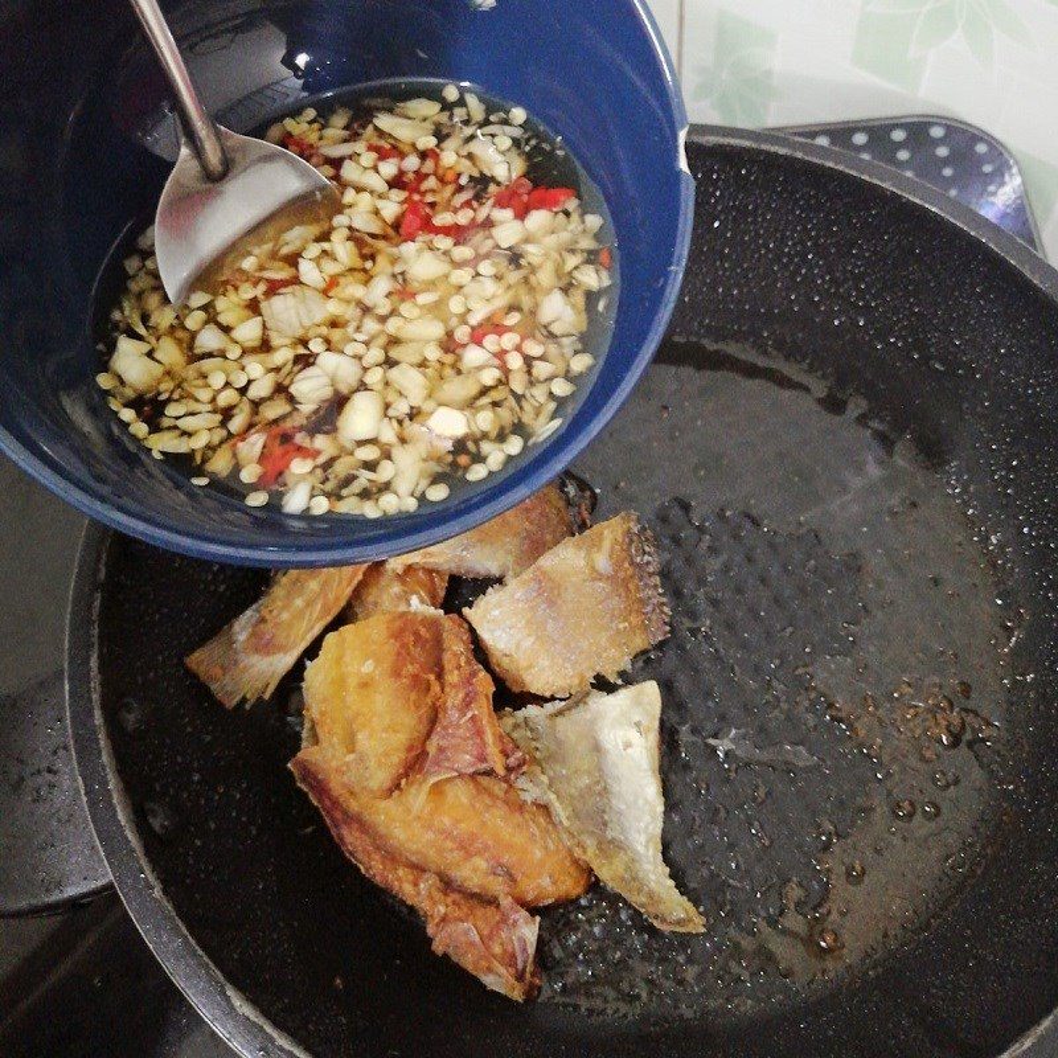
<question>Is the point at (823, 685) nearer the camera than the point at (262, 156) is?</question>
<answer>No</answer>
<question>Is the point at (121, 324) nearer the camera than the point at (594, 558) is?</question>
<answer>Yes</answer>
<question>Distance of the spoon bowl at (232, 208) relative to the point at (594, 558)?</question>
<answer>Around 136 mm</answer>
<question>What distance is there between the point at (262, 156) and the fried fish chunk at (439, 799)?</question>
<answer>Around 165 mm</answer>
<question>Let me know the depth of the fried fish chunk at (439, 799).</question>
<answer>Around 417 mm</answer>
